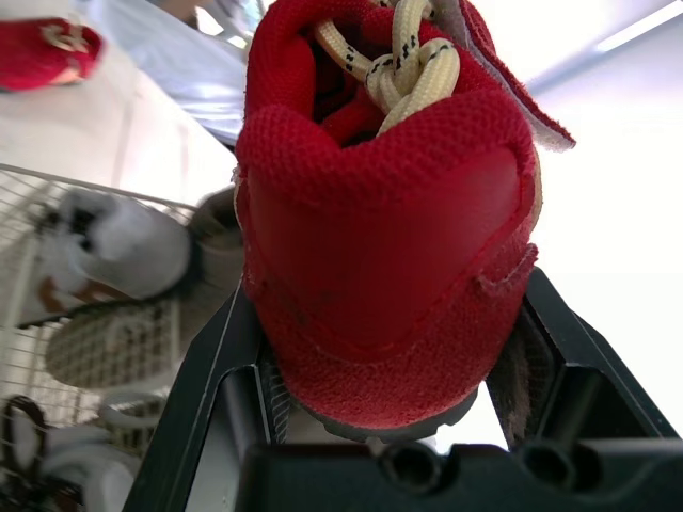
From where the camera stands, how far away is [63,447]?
0.18m

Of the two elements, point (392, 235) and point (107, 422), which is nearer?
point (392, 235)

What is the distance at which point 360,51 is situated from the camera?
3.17 inches

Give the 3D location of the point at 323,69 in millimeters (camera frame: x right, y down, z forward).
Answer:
(-3, -36, 82)

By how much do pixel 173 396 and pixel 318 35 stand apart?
68 mm

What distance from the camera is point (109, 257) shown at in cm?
22.3

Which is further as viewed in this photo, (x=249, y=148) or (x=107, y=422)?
(x=107, y=422)

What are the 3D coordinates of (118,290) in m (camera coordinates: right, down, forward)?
(-0.126, 0.021, 0.239)

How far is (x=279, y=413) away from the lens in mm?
72

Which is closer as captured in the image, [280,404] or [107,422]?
[280,404]

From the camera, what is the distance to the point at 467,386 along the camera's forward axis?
73mm

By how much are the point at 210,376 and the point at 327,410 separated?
0.02 meters

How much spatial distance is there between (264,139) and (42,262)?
237 millimetres

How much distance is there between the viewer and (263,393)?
0.220 feet

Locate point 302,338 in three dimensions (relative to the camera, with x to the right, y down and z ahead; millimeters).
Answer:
(-6, 13, 66)

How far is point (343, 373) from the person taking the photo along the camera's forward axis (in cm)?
6.7

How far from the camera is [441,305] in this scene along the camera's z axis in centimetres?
6.0

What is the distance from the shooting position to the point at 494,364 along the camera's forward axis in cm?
7.9

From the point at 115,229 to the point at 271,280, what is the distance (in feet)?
0.65

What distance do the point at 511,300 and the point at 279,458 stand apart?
0.139ft
